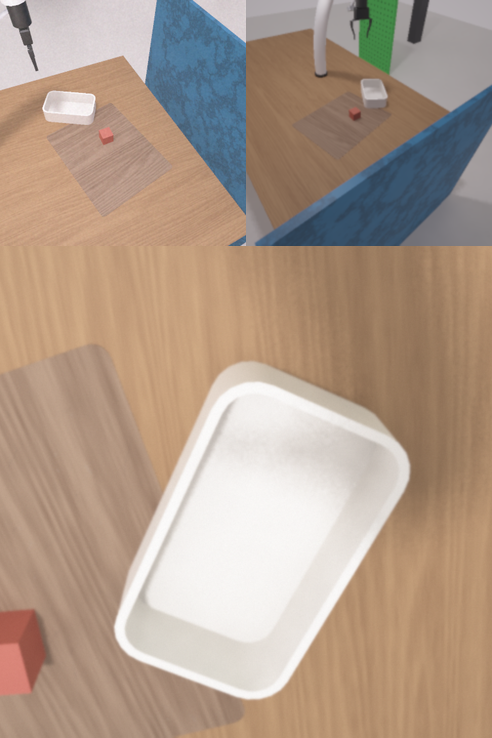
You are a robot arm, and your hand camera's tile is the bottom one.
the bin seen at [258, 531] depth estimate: 49.4 cm.
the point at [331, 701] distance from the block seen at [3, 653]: 28.0 cm.
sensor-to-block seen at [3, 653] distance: 47.6 cm.
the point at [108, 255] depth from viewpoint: 41.6 cm.
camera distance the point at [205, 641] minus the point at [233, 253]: 9.1 cm.
